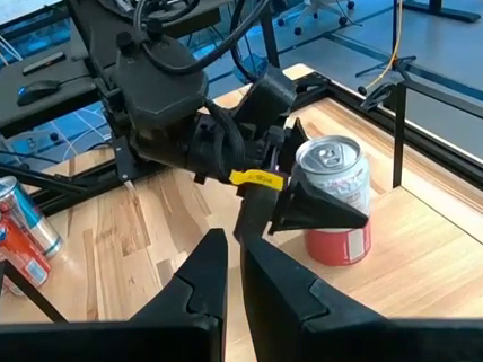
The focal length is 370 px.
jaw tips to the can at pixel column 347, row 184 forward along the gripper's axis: 18.4 cm.
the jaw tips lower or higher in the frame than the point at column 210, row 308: Higher.
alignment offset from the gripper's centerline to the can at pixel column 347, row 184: 10.3 cm right / 5.1 cm down.
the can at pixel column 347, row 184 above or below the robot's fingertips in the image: Above.
